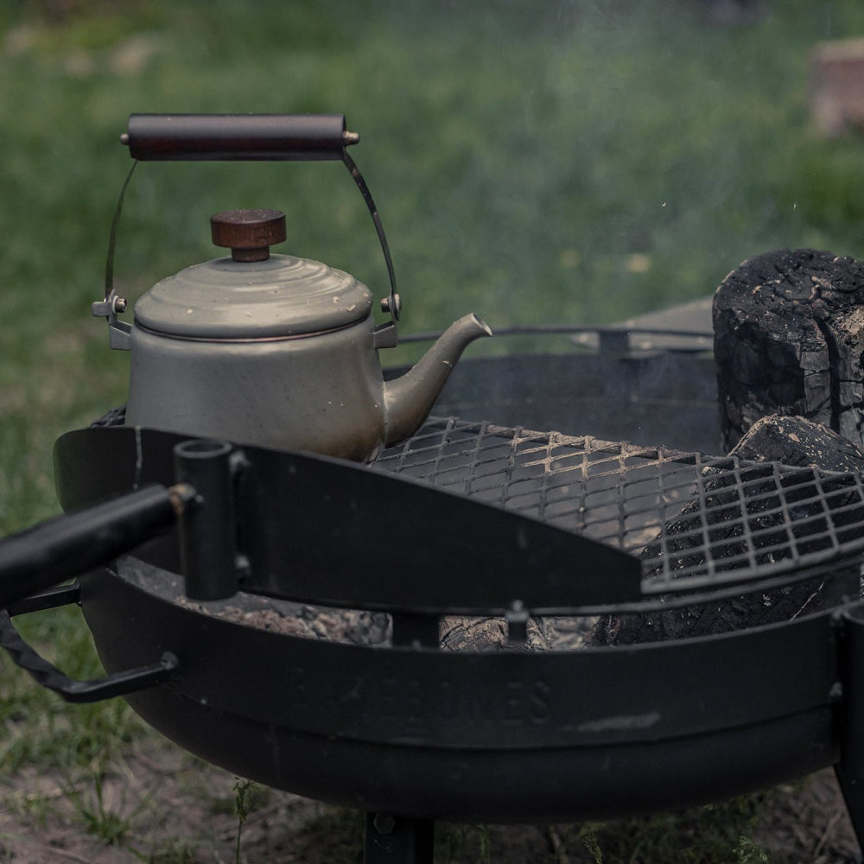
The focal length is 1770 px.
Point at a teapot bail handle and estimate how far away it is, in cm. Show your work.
Pixel: (244, 148)
Endpoints: (122, 142), (368, 187)
Apparent size = sqrt((368 - 122)**2 + (187 - 142)**2) = 250 px
Actual size ~ 15.3 cm
Depth = focal length * actual size / apparent size = 1770 * 15.3 / 250 = 108.3 cm
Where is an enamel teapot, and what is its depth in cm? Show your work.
Pixel: (270, 322)
Endpoints: (131, 118), (370, 457)
Apparent size = sqrt((370 - 131)**2 + (457 - 118)**2) = 415 px
Actual size ~ 24.3 cm
Depth = focal length * actual size / apparent size = 1770 * 24.3 / 415 = 103.6 cm
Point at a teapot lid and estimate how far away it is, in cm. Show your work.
Pixel: (252, 289)
Endpoints: (138, 300), (365, 286)
Apparent size = sqrt((365 - 138)**2 + (300 - 286)**2) = 227 px
Actual size ~ 13.4 cm
Depth = focal length * actual size / apparent size = 1770 * 13.4 / 227 = 104.5 cm
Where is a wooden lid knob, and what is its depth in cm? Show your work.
Pixel: (248, 232)
Endpoints: (212, 232), (285, 232)
Apparent size = 285 - 212 = 73 px
Actual size ~ 4.3 cm
Depth = focal length * actual size / apparent size = 1770 * 4.3 / 73 = 104.3 cm
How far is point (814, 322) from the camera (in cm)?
124.6
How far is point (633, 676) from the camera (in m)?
0.94
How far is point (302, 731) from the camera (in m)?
0.98
